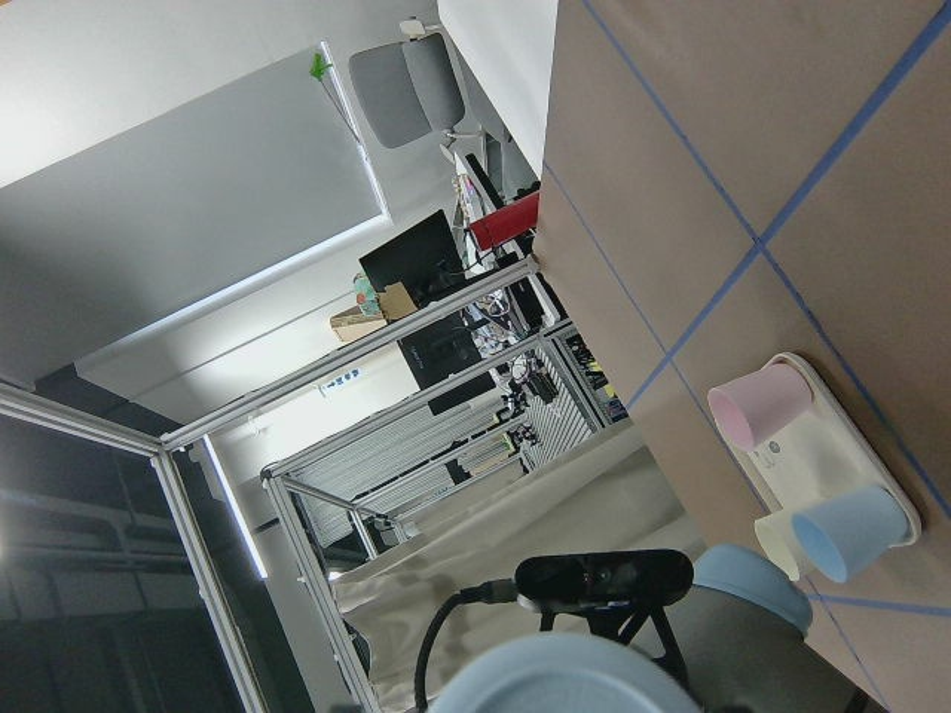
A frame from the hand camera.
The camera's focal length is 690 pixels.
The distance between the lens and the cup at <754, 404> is 0.70 metres.
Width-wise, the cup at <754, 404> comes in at 0.06 metres.
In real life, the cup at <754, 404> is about 0.10 metres long.
